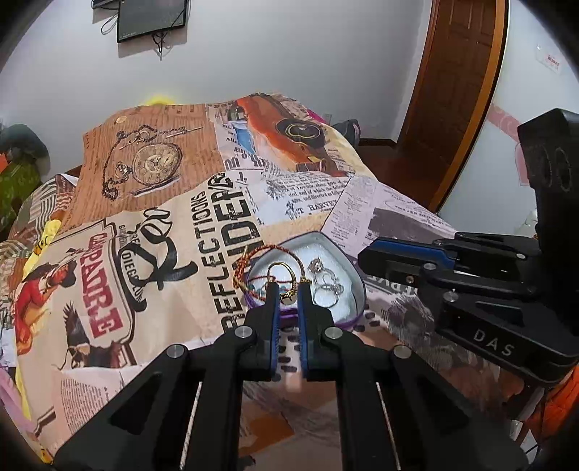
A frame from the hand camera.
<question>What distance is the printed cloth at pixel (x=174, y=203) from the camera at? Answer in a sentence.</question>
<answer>Looking through the camera, the printed cloth at pixel (x=174, y=203) is about 0.307 m away.</answer>
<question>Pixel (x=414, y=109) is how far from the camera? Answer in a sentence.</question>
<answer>The camera is separated from pixel (x=414, y=109) by 1.582 m.</answer>
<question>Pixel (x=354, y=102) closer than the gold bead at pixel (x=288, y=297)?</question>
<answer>nope</answer>
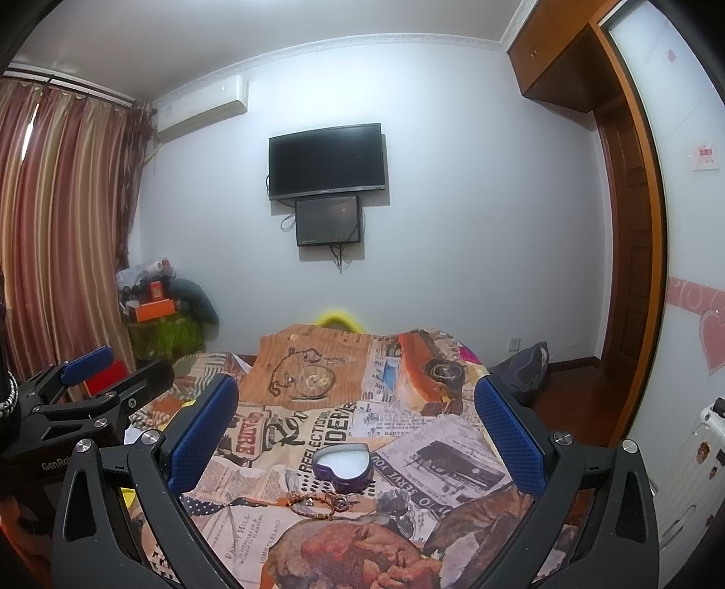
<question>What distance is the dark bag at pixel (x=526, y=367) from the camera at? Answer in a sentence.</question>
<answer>Looking through the camera, the dark bag at pixel (x=526, y=367) is about 1.405 m away.</answer>
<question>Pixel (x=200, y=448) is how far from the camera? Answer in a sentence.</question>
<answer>The camera is separated from pixel (x=200, y=448) by 0.079 m.</answer>
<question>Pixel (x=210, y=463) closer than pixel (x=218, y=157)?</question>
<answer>yep</answer>
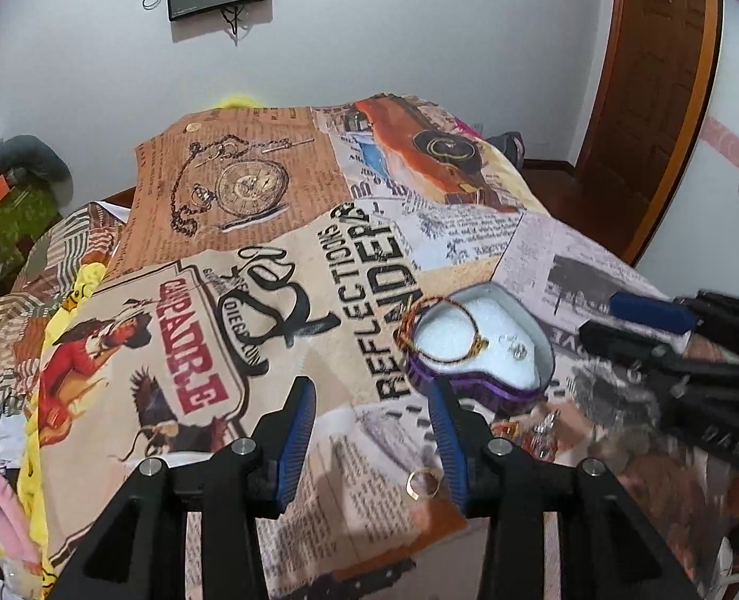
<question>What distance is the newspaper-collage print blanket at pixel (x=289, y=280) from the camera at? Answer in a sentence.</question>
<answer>Looking through the camera, the newspaper-collage print blanket at pixel (x=289, y=280) is about 0.289 m away.</answer>
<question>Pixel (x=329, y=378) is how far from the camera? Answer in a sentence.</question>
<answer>The camera is separated from pixel (x=329, y=378) by 0.211 m.</answer>
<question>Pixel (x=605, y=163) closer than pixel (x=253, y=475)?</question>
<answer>nope</answer>
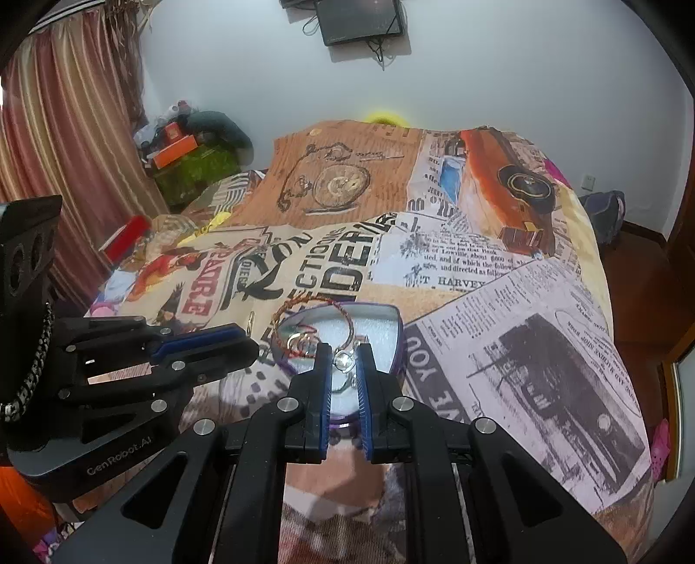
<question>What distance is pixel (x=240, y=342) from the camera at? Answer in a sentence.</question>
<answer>Looking through the camera, pixel (x=240, y=342) is about 0.132 m away.</answer>
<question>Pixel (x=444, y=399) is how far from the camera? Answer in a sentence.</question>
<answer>The camera is separated from pixel (x=444, y=399) by 0.166 m.</answer>
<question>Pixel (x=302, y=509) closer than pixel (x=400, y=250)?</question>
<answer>yep</answer>
